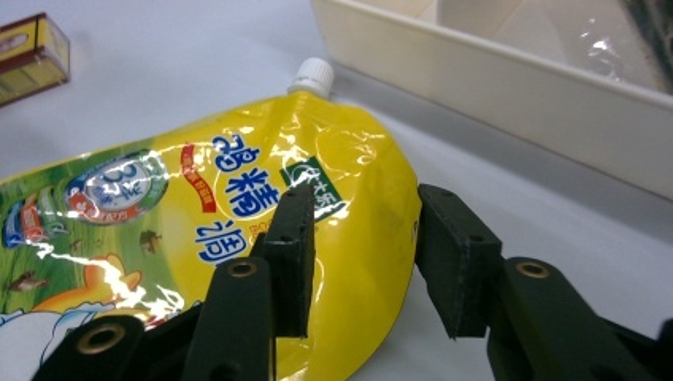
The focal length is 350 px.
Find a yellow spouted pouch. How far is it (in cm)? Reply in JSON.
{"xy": [124, 219], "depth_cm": 14.6}
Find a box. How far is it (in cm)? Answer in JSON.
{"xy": [599, 119], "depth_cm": 12.3}
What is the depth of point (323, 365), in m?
0.118
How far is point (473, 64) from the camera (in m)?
0.138
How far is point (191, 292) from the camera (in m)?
0.132
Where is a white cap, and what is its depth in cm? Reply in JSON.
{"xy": [315, 78], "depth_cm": 17.6}
